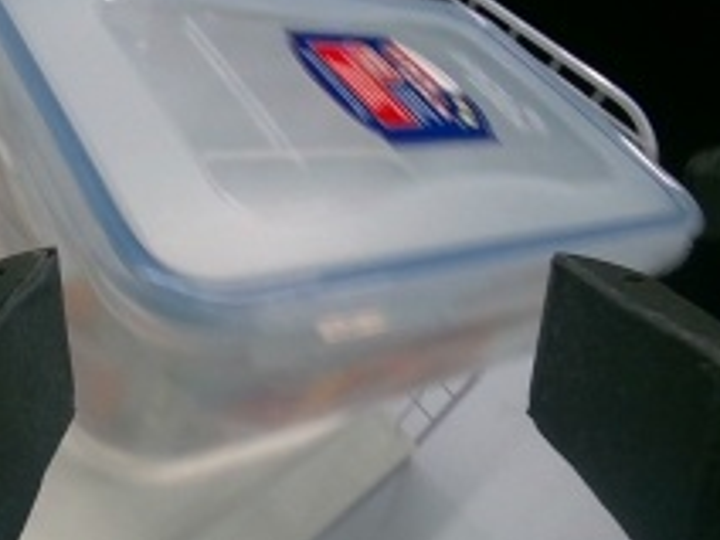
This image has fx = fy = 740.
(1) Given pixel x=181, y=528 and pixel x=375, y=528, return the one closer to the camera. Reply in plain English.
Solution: It looks like pixel x=181, y=528 is nearer.
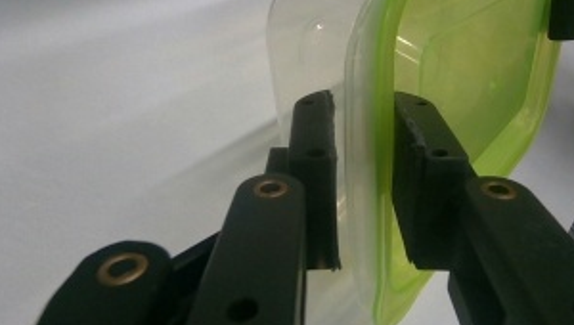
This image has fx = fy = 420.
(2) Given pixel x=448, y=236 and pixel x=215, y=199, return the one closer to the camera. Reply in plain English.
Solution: It looks like pixel x=448, y=236 is nearer.
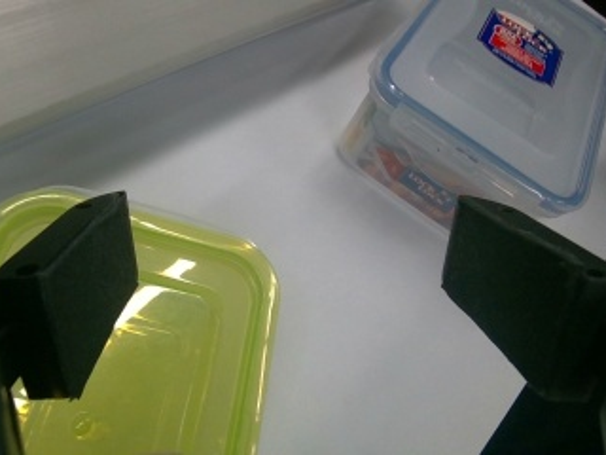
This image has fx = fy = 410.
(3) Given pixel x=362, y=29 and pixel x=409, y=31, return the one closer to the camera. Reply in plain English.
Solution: It looks like pixel x=409, y=31 is nearer.
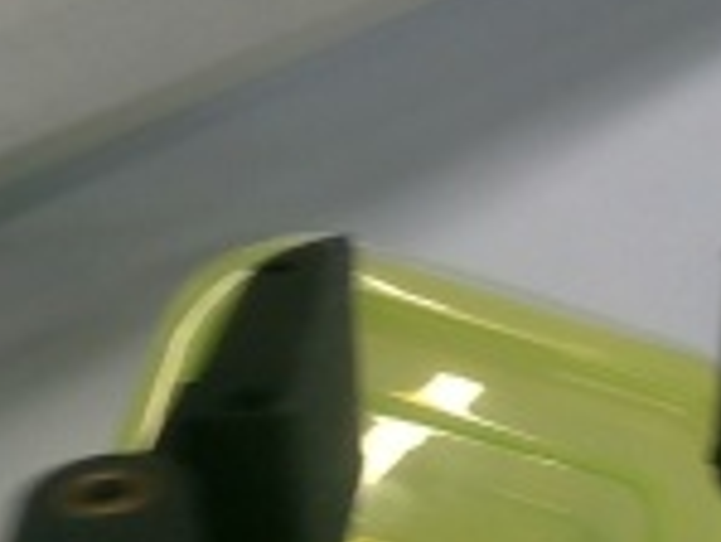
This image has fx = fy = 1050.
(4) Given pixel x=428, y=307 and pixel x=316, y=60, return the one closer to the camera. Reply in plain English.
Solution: It looks like pixel x=428, y=307 is nearer.
